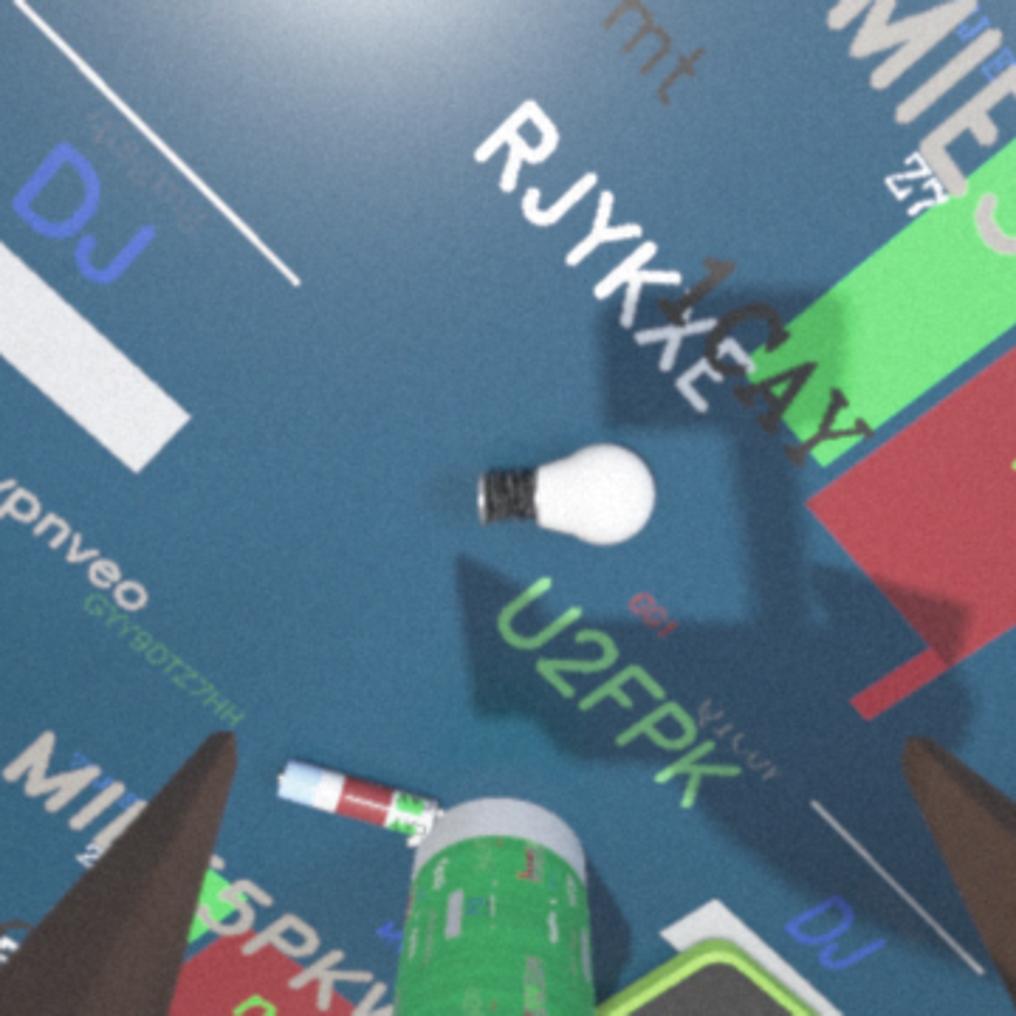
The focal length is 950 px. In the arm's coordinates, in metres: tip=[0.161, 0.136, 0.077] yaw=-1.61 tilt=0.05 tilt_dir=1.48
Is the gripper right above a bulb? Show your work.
Bulb: at (577, 495)
Going straight down, the gripper lands at: (552, 431)
Gap right in the image ≈ 0.005 m
Gap up in the image ≈ -0.008 m
Image right, in the arm's axes = (cos(yaw), sin(yaw)) = (cos(-1.61), sin(-1.61)) = (-0.039, -0.999)
Image up, in the arm's axes = (-sin(yaw), cos(yaw)) = (0.999, -0.039)
Move = gap right · image right + gap up · image up = 0.005 · (-0.039, -0.999) + (-0.008) · (0.999, -0.039) = (-0.008, -0.005) m
Goal = tip + move = (0.161, 0.136) + (-0.008, -0.005) = (0.153, 0.131) m
Distance to move = √((-0.008)² + (-0.005)²) = 0.009 m
Lined up (within 0.02 m)? 0.009 < 0.02, so yes
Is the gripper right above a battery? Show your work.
Battery: at (357, 797)
Going straight down, the gripper lands at: (552, 431)
Gap right in the image ≈ -0.050 m
Gap up in the image ≈ -0.108 m
Image right, in the arm's axes = (cos(yaw), sin(yaw)) = (cos(-1.61), sin(-1.61)) = (-0.039, -0.999)
Image up, in the arm's axes = (-sin(yaw), cos(yaw)) = (0.999, -0.039)
Move = gap right · image right + gap up · image up = -0.050 · (-0.039, -0.999) + (-0.108) · (0.999, -0.039) = (-0.106, 0.054) m
Goal = tip + move = (0.161, 0.136) + (-0.106, 0.054) = (0.055, 0.190) m
Distance to move = √((-0.106)² + 0.054²) = 0.119 m
Lined up (within 0.02 m)? 0.119 ≥ 0.02, so no
